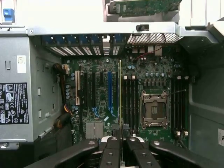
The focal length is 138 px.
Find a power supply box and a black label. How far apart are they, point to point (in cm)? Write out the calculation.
Power supply box: at (42, 105), depth: about 25.0 cm
Black label: at (13, 103), depth: about 21.1 cm
Offset across the image: about 2.7 cm
Depth offset = 25.0 - 21.1 = 3.9 cm
Distance = sqrt(offset across the image^2 + depth offset^2) = sqrt(2.7^2 + 3.9^2) = 4.7 cm
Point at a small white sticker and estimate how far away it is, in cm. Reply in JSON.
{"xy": [21, 64], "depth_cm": 21.0}
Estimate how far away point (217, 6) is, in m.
0.379
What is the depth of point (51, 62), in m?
0.288
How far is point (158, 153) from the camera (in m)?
0.095
